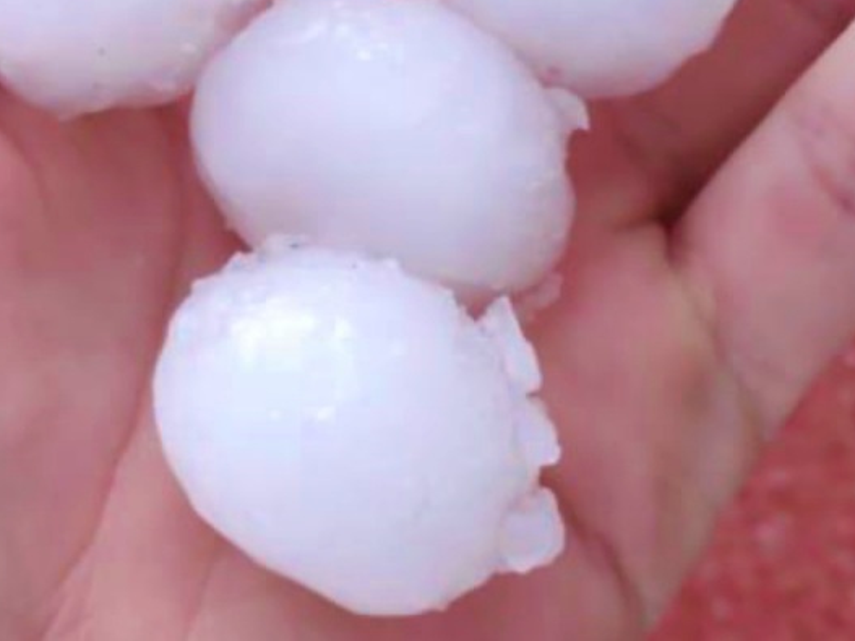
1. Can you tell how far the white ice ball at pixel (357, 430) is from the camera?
Approx. 24.5 centimeters
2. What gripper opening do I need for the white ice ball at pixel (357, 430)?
Approx. 3.5 centimeters
